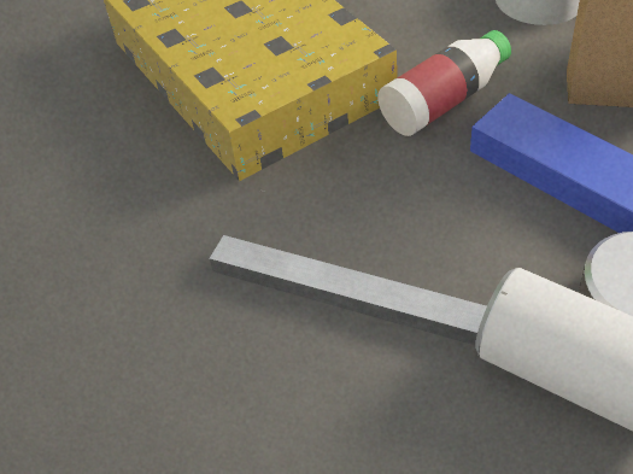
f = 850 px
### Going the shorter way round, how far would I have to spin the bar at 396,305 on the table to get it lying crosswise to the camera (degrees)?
22

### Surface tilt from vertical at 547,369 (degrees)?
19

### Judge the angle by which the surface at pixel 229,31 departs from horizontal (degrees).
0

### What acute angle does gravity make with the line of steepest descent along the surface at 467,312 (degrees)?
90

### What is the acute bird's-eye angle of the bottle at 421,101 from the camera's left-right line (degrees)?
40

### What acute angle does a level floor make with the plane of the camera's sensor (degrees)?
39

